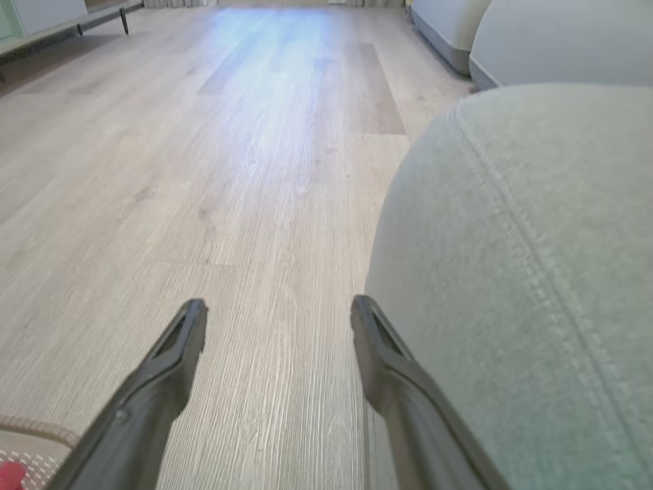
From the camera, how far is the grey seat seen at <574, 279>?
I'd estimate 14.9 centimeters.
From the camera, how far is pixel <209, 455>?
I'd estimate 39.6 centimeters.
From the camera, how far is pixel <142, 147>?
I'd estimate 96.7 centimeters.
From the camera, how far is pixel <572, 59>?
I'd estimate 81.9 centimeters.
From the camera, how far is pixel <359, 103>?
I'd estimate 129.2 centimeters.
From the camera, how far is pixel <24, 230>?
I'd estimate 66.4 centimeters.
